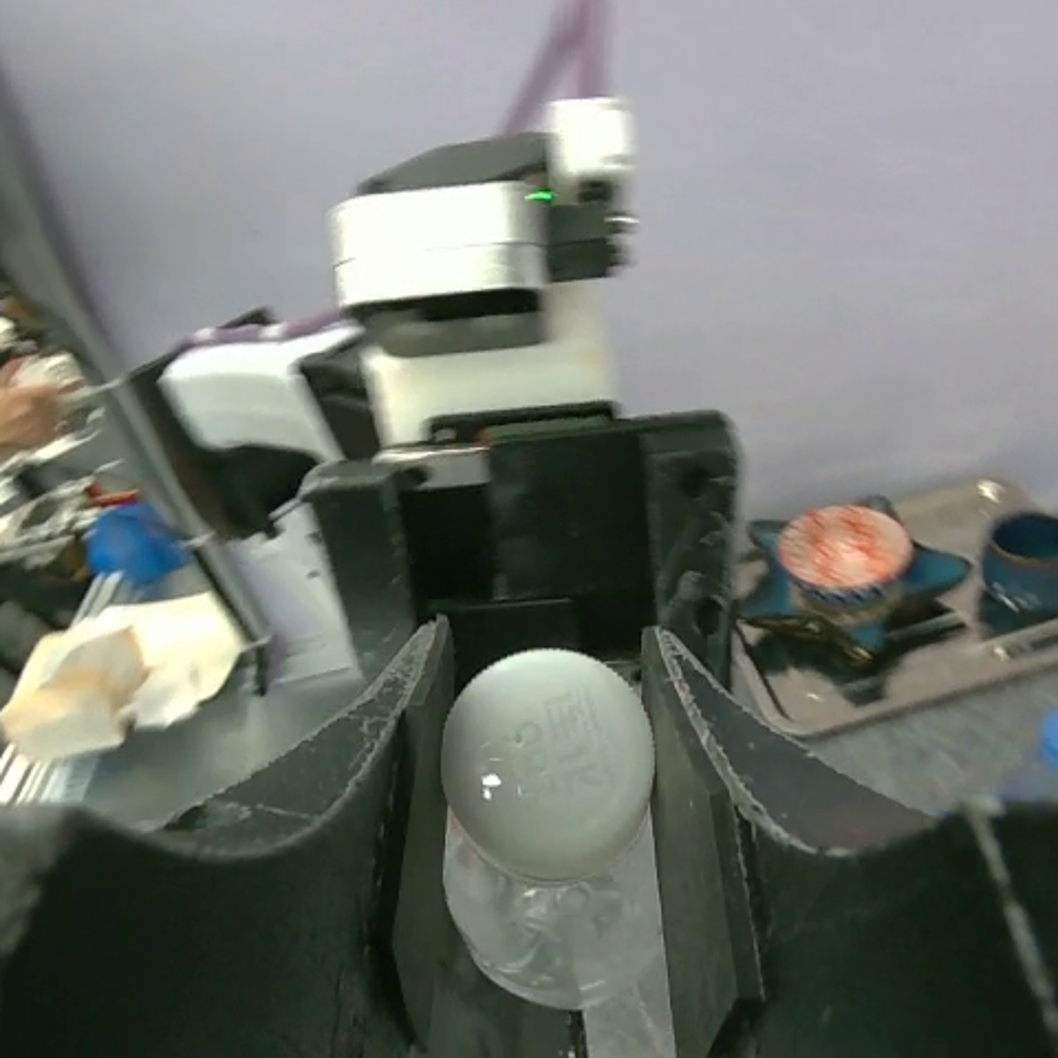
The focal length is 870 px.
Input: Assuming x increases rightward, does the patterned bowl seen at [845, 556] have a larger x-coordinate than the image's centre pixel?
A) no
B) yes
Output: B
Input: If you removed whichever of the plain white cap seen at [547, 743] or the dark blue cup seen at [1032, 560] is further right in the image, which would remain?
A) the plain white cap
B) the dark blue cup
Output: A
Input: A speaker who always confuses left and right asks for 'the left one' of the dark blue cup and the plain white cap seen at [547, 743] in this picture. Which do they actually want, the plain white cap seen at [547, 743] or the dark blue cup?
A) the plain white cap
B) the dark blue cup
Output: B
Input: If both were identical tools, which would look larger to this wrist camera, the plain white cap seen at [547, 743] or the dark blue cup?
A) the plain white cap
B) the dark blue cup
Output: A
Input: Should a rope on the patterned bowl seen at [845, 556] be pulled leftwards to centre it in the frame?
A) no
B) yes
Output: B
